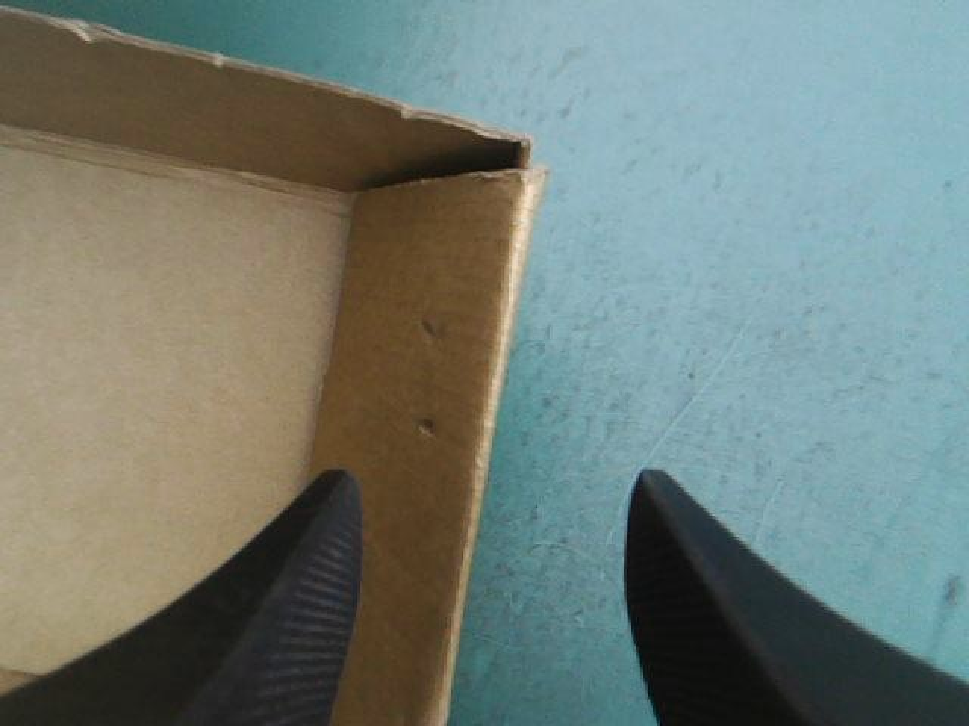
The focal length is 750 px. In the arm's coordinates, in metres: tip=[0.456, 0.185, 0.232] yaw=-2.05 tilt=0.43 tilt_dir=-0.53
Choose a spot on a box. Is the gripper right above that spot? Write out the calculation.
Box: pixel (261, 263)
Going straight down, the gripper lands at: (484, 491)
Gap right in the picture ≈ -0.075 m
Gap up in the picture ≈ 0.061 m
Picture right, in the arm's axes = (cos(yaw), sin(yaw)) = (cos(-2.05), sin(-2.05)) = (-0.461, -0.887)
Picture up, in the arm's axes = (-sin(yaw), cos(yaw)) = (0.887, -0.461)
Move = gap right * picture right + gap up * picture up = -0.075 * (-0.461, -0.887) + 0.061 * (0.887, -0.461) = (0.089, 0.038) m
New position = tip + move = (0.456, 0.185) + (0.089, 0.038) = (0.545, 0.223) m
Distance to move = sqrt(0.089^2 + 0.038^2) = 0.097 m
Lined up (within 0.02 m)? 0.097 >= 0.02, so no
